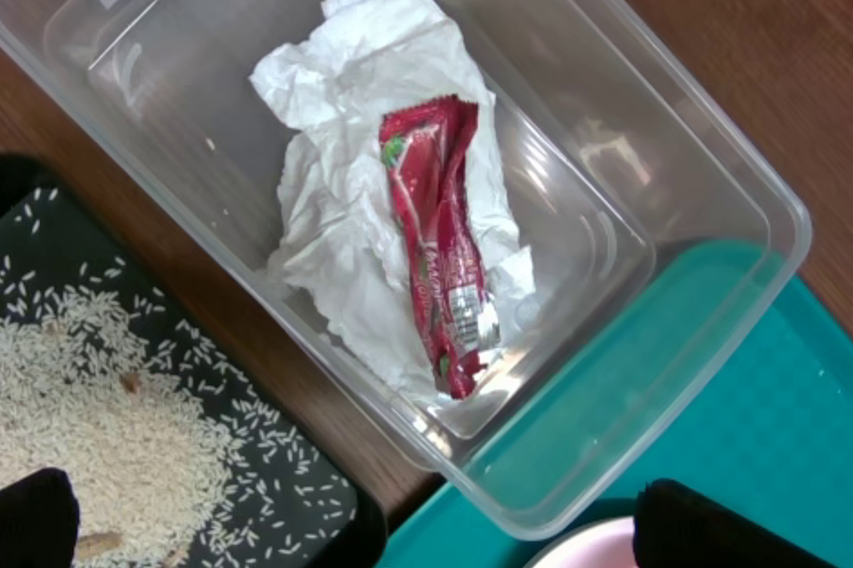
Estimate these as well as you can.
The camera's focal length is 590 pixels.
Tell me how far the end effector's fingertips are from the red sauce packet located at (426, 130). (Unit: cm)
My estimate: 21.2 cm.

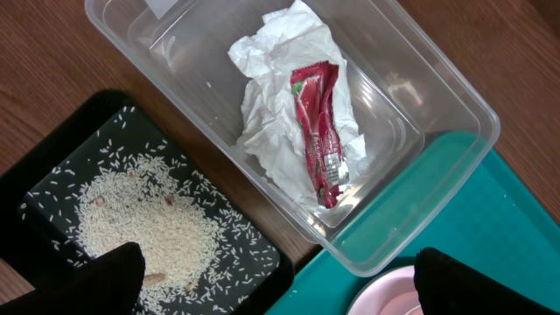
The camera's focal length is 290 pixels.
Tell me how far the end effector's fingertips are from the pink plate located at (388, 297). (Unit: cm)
My estimate: 29.9 cm.

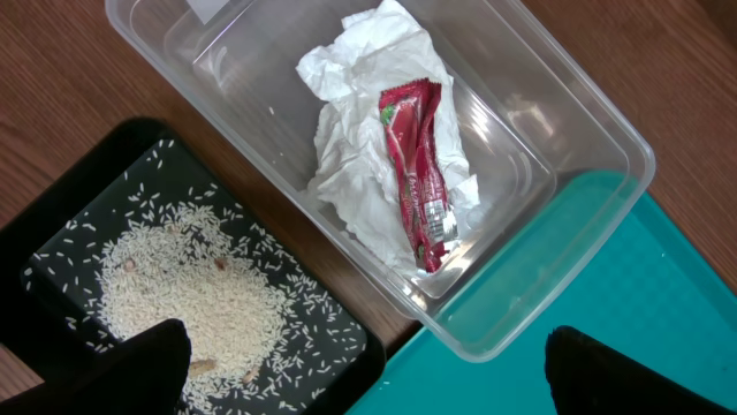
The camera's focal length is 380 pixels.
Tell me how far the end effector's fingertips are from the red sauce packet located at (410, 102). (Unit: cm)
My estimate: 21.2 cm.

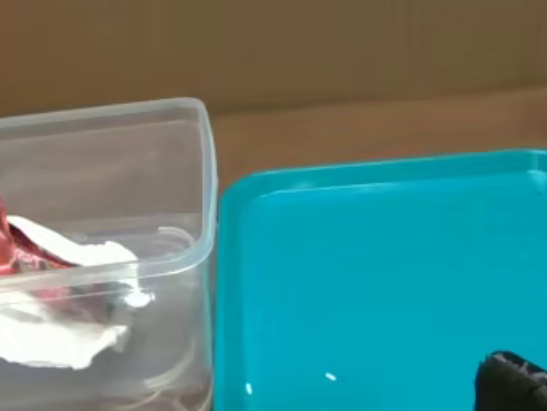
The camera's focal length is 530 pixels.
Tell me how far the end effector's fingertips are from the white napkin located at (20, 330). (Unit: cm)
My estimate: 20.1 cm.

